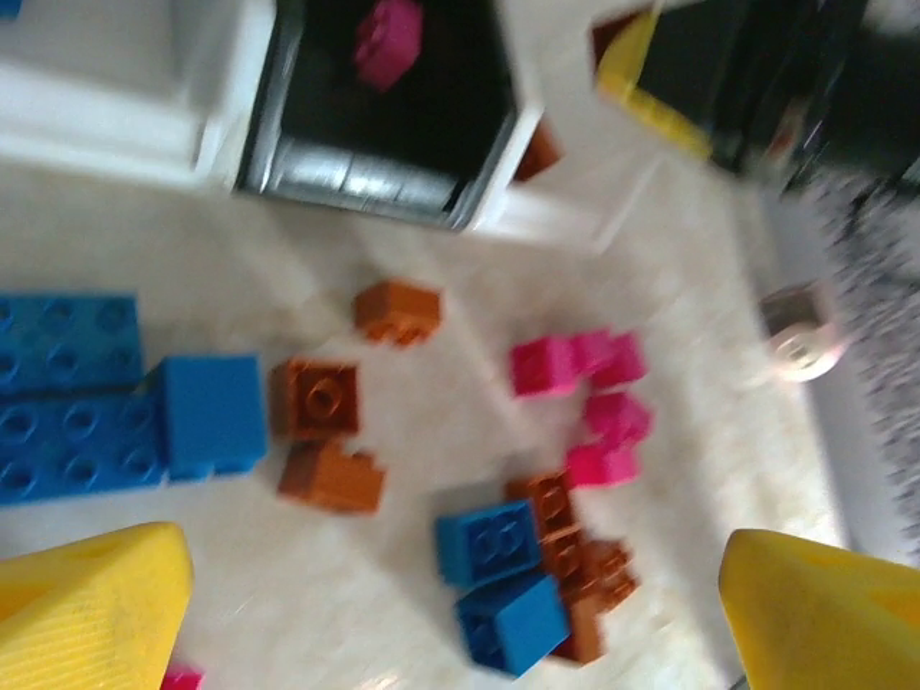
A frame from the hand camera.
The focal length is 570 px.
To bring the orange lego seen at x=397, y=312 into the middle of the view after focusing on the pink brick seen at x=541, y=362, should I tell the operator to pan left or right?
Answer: left
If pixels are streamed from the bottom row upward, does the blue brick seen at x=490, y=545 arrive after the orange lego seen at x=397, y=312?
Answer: no
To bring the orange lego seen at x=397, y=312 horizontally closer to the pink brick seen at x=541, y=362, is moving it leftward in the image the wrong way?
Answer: yes
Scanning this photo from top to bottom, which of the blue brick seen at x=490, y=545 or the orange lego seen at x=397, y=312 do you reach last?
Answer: the blue brick
